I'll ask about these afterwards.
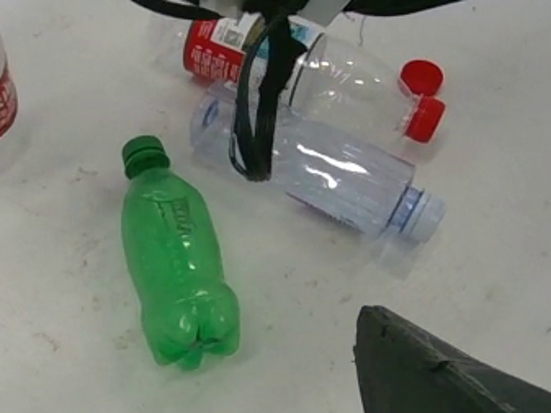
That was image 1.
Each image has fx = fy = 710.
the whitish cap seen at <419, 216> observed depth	479 millimetres
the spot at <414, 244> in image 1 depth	514 millimetres
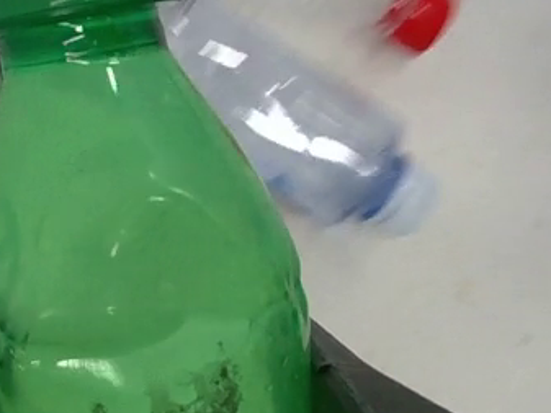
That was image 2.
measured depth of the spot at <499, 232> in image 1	527 millimetres
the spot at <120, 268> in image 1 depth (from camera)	476 millimetres
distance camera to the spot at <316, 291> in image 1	485 millimetres
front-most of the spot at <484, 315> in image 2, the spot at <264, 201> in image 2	the spot at <264, 201> in image 2
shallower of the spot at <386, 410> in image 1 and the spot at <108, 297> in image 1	the spot at <386, 410> in image 1
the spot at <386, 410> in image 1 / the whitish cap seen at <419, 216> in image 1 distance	358 millimetres
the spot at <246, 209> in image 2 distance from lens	101 millimetres
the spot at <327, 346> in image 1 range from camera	465 millimetres
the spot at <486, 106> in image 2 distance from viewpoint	372 millimetres
